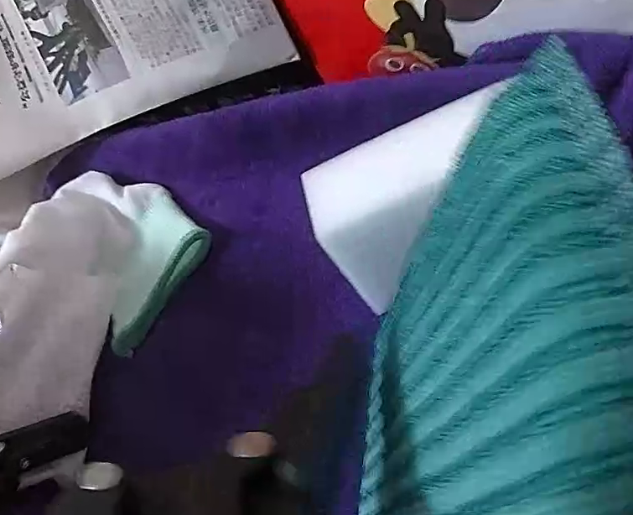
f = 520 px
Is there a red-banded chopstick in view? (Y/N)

N

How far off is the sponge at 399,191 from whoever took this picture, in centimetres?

I'd say 14.2 centimeters.

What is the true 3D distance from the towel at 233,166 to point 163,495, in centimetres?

That's roughly 18.9 centimeters.

